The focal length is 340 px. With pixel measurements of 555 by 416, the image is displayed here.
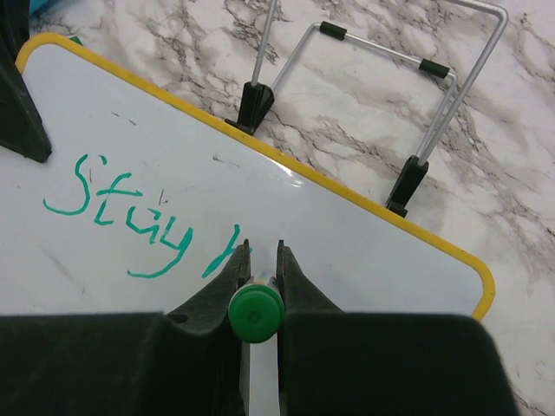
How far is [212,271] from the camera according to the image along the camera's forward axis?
196mm

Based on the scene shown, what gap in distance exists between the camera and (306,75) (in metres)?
0.328

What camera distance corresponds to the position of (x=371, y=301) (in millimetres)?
185

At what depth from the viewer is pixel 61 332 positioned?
35mm

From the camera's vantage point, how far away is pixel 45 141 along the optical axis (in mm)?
196

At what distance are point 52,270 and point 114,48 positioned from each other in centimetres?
24.9

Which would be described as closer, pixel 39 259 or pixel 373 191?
pixel 39 259

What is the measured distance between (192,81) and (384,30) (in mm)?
200

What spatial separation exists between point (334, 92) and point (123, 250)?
232 millimetres

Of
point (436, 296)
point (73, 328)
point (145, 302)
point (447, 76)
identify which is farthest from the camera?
point (447, 76)

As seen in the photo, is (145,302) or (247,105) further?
(247,105)

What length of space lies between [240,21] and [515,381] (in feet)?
1.307

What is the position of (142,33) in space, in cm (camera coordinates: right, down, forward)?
(-14.4, -18.5, 35.3)

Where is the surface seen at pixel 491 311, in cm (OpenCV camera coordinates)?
(16.0, 7.7, 25.5)

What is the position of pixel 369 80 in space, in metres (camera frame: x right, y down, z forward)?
(0.086, -0.124, 0.325)

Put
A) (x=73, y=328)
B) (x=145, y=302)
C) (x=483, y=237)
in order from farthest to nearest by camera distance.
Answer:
(x=483, y=237), (x=145, y=302), (x=73, y=328)

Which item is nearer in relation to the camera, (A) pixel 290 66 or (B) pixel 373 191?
(B) pixel 373 191

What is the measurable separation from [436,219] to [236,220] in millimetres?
177

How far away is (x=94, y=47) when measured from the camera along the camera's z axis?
34.9 cm

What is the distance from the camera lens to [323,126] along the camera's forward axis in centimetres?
31.0

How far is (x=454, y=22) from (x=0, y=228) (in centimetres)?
42.9

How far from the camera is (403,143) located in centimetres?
30.2

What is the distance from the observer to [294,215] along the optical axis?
0.187 m
